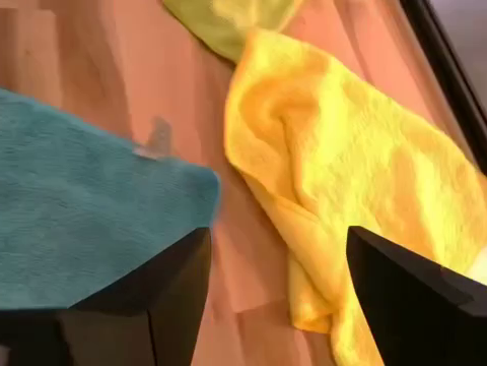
what sideways move puts the gripper in line with the yellow towel at pixel (345, 163)?
67 mm right

After going 300 mm forward, am I still short of the yellow towel at pixel (345, 163)?
No

